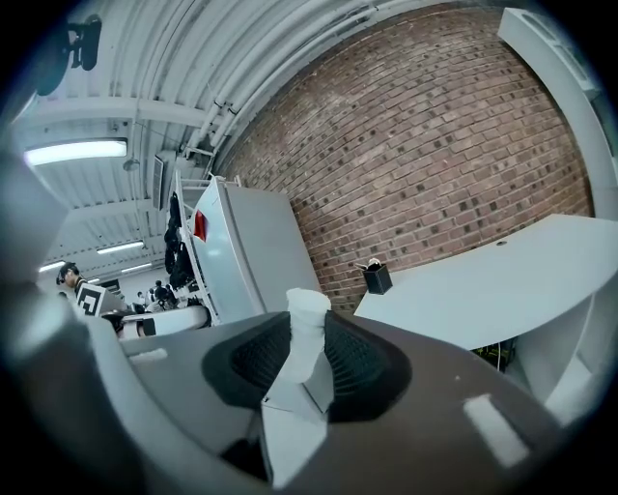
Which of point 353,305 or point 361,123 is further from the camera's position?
point 353,305

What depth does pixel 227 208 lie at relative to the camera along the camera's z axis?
0.61 m

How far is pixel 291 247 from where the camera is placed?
91.5 centimetres

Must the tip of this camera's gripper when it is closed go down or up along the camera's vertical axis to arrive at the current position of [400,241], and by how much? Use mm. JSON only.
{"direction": "up", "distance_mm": 49}

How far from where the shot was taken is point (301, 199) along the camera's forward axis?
3.563 ft

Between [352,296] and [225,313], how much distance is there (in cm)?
85.3

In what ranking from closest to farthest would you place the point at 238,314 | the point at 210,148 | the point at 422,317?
the point at 422,317, the point at 238,314, the point at 210,148

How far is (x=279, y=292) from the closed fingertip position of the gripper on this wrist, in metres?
0.66

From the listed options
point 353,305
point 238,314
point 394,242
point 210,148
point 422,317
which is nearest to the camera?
point 422,317

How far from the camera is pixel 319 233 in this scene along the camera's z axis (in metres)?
1.05

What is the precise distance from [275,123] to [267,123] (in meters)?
0.12

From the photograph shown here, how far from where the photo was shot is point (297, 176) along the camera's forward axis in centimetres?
107.0

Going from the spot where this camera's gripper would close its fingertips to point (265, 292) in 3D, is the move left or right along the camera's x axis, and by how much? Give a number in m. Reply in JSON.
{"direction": "left", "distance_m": 0.199}

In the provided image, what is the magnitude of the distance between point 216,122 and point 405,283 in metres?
2.08

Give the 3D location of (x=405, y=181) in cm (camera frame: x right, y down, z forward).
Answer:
(52.8, -32.7, 68.7)

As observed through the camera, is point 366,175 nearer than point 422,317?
No

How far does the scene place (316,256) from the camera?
109.9 centimetres

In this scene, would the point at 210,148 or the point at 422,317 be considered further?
the point at 210,148

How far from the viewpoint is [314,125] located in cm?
91.1

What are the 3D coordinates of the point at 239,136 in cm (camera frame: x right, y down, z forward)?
(-82.1, -122.7, 141.3)

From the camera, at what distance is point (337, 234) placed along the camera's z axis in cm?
97.4

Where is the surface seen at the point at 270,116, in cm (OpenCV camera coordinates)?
(-36.7, -118.2, 111.7)

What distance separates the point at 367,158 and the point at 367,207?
0.30 metres

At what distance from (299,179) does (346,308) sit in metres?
1.05

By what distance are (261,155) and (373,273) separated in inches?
54.67

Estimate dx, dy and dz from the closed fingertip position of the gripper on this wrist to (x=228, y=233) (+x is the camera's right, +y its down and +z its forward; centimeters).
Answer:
(-34.5, -8.4, 47.8)

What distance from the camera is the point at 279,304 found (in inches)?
26.94
